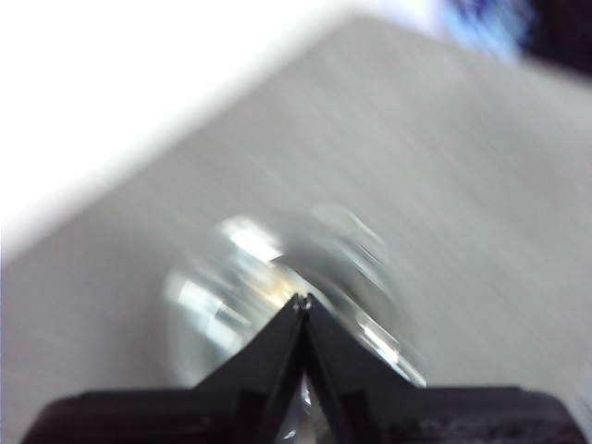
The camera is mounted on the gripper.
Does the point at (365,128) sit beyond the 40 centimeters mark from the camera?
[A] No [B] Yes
B
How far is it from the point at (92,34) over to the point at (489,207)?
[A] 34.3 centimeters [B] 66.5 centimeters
B
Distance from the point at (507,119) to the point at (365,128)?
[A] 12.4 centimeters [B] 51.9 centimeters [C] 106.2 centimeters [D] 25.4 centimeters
D
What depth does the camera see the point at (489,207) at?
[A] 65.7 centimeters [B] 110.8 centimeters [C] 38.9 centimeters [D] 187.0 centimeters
A
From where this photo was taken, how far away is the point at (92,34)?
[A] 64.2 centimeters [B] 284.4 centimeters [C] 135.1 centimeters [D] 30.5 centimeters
A
